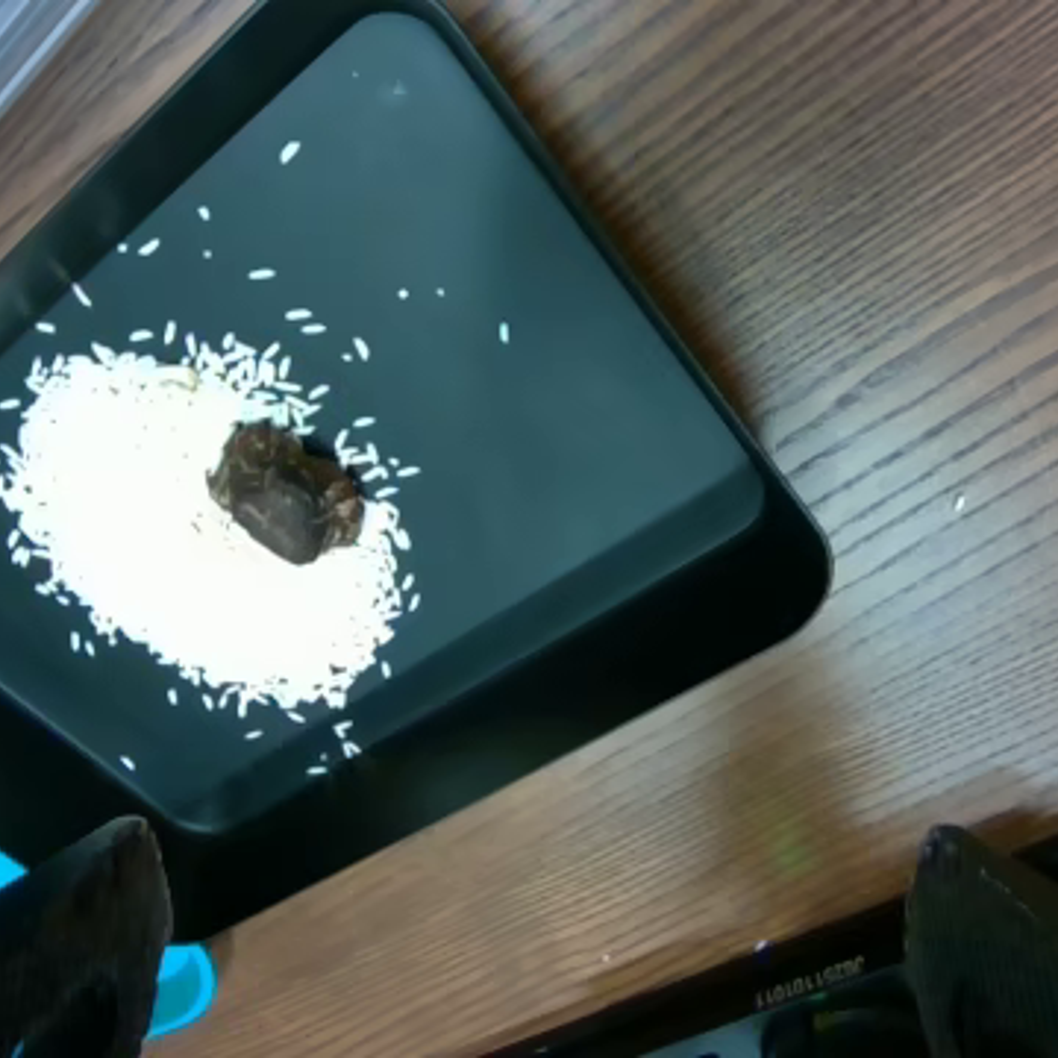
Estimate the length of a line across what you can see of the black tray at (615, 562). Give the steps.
True size: about 20.1 cm
Edges: (19, 248), (431, 821)
Size in pixels = sqrt((431 - 19)^2 + (821 - 248)^2) = 706 px
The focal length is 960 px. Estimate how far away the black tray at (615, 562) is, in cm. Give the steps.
Distance from the camera = focal length * true size / size in pixels = 960 * 20.1 / 706 = 27.3 cm
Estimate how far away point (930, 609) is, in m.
0.290
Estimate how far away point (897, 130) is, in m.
0.221
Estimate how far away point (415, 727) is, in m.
0.320
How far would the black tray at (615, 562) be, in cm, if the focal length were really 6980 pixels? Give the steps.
Distance from the camera = focal length * true size / size in pixels = 6980 * 20.1 / 706 = 198.7 cm
